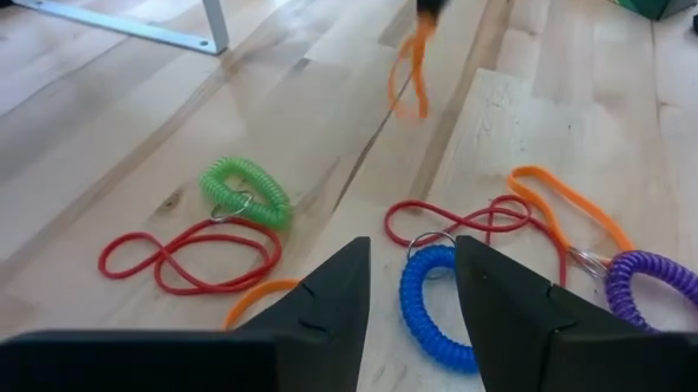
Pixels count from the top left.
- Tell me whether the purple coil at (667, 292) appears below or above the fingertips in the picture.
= below
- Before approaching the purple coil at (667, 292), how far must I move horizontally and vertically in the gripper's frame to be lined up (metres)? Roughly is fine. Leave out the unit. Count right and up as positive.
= 0.13, -0.06
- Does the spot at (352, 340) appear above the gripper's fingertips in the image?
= no
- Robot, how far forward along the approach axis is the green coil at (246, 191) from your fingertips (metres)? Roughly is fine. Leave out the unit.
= 0.10
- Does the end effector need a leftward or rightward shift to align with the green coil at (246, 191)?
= left
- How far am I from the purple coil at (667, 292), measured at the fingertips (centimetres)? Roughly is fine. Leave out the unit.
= 15
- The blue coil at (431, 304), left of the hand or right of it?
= right
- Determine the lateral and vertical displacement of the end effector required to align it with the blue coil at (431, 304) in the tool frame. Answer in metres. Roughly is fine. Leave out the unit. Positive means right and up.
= 0.01, -0.06
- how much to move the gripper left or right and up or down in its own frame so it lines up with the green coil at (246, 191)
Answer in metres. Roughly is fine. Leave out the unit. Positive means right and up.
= -0.08, -0.02
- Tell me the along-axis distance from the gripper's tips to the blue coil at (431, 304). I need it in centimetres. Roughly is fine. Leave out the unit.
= 5
